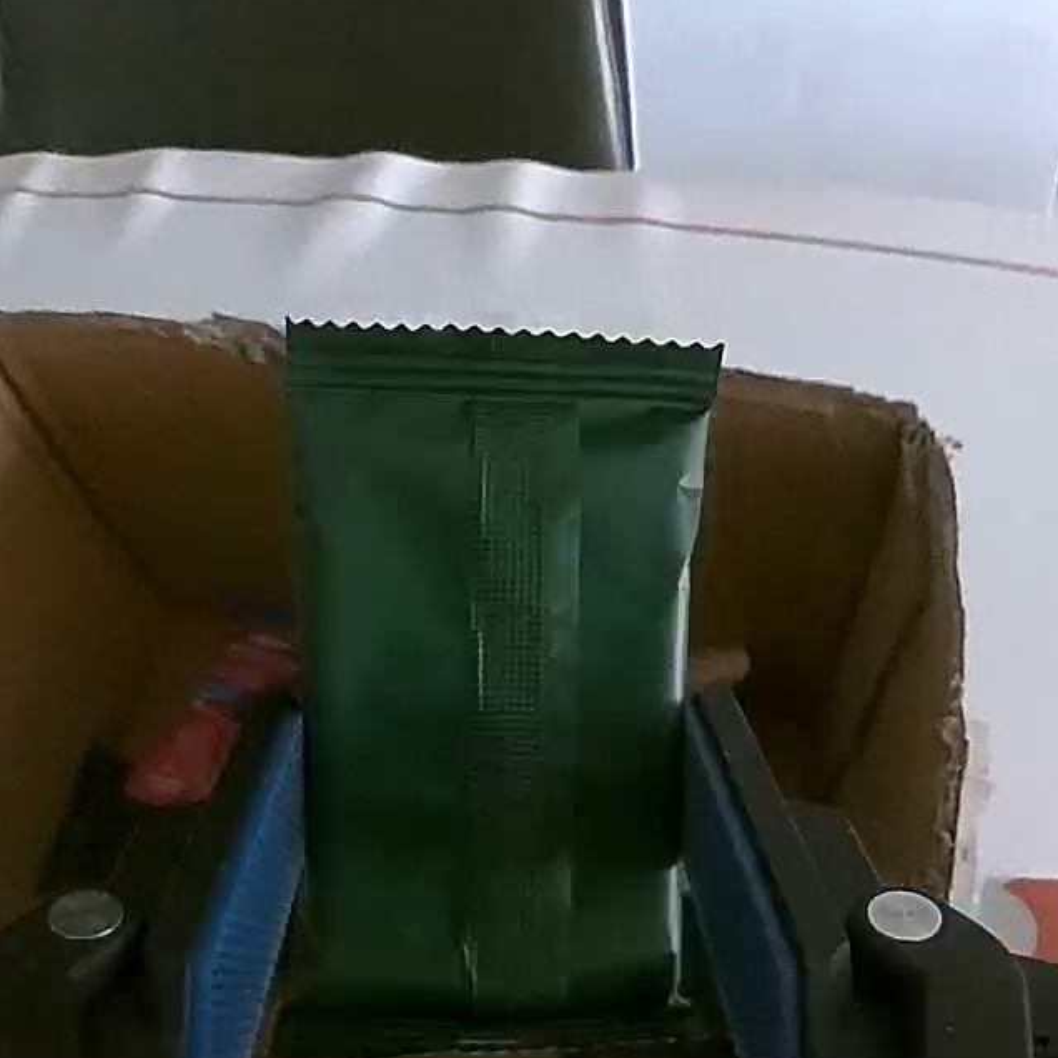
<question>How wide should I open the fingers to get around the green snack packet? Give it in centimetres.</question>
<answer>About 4.2 centimetres</answer>
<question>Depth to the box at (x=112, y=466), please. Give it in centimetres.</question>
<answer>About 27.4 centimetres</answer>
